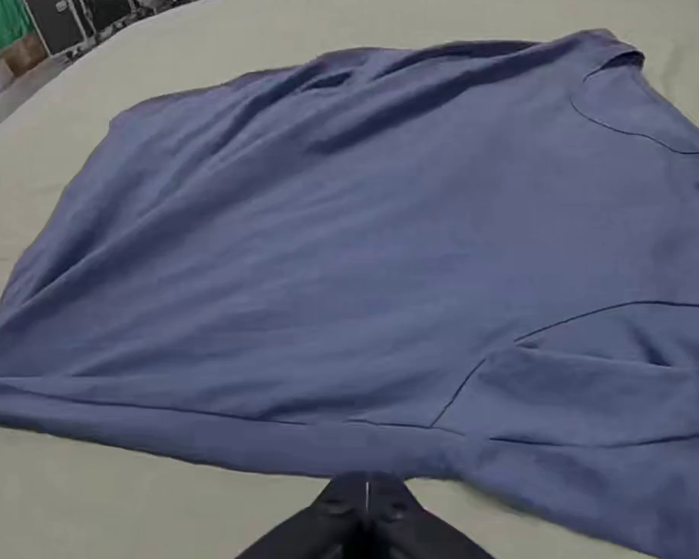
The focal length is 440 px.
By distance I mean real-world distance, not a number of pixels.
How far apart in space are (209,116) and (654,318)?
0.461m

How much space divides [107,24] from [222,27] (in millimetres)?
5017

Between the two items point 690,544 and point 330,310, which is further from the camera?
point 330,310

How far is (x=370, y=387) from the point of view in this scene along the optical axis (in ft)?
0.652

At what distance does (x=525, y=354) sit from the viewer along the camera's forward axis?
0.187 metres

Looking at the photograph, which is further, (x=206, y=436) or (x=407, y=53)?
(x=407, y=53)

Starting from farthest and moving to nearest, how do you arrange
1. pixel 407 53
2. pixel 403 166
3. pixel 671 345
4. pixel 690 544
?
pixel 407 53, pixel 403 166, pixel 671 345, pixel 690 544

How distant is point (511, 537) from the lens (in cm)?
14.7

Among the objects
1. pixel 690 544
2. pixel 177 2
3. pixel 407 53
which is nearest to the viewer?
pixel 690 544

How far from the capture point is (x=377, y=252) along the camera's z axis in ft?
0.856

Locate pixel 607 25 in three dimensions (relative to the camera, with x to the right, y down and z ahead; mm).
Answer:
(362, -368, 485)

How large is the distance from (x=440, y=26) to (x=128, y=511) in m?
0.636

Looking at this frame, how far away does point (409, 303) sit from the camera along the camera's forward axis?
228 millimetres

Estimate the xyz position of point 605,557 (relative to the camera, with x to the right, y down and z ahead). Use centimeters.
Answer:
(10.2, 11.0, 13.1)

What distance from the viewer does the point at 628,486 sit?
13.9cm

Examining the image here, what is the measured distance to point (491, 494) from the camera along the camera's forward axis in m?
0.160

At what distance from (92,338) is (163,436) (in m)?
0.105

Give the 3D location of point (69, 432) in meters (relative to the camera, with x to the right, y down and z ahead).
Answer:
(-0.171, 0.090, 0.219)

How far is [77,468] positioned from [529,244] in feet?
0.971

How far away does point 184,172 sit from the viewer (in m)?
0.385

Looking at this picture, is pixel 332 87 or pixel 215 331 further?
pixel 332 87

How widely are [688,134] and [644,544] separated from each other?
0.321 metres

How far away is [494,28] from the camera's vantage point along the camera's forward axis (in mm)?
507
